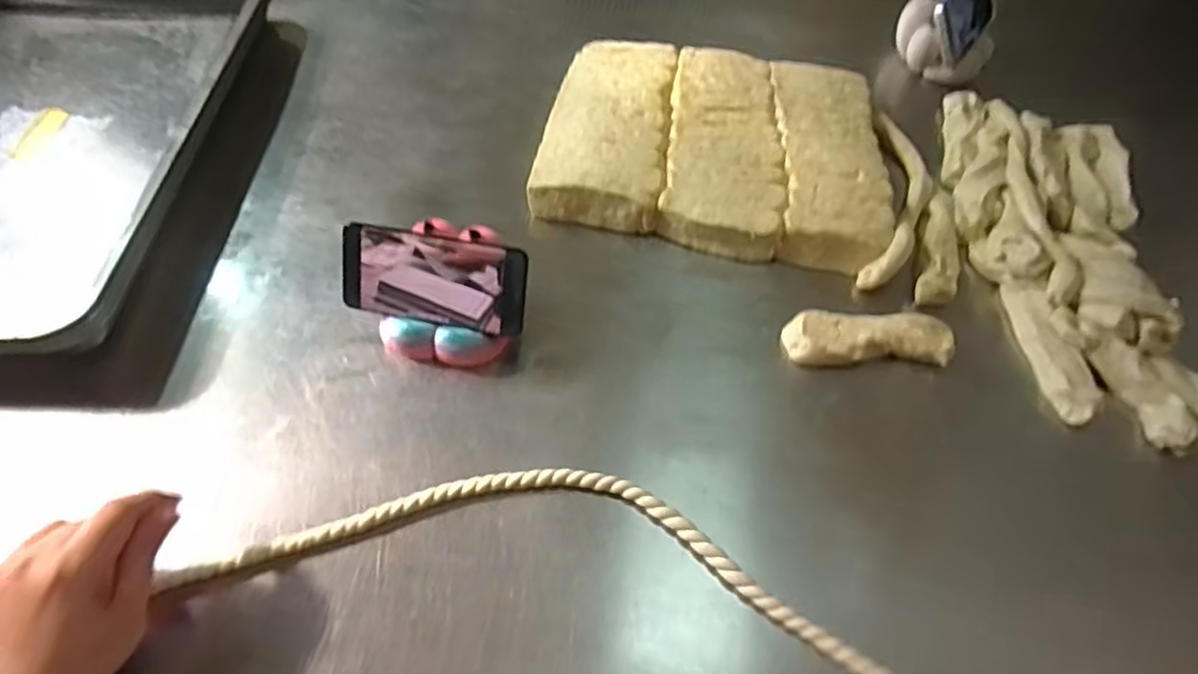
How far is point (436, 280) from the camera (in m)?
0.577
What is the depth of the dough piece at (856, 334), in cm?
61.0
